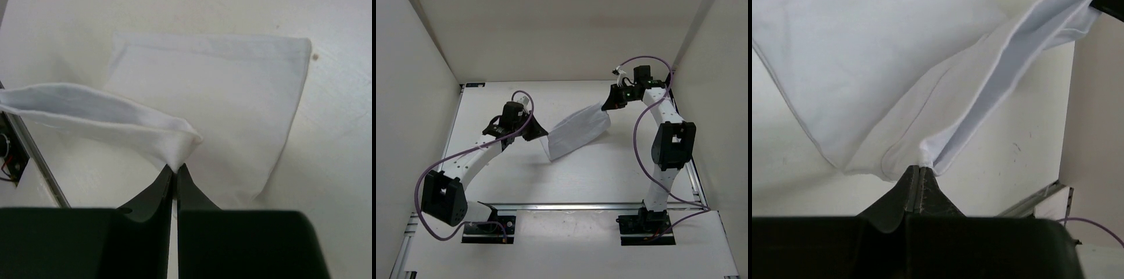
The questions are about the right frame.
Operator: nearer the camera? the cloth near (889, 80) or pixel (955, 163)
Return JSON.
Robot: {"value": "cloth near (889, 80)"}
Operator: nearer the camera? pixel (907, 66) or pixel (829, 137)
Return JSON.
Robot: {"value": "pixel (829, 137)"}
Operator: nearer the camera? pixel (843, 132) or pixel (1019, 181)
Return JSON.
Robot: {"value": "pixel (843, 132)"}
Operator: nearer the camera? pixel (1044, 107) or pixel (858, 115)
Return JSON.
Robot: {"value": "pixel (858, 115)"}
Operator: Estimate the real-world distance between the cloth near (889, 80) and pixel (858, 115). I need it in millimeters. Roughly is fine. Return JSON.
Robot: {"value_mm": 56}
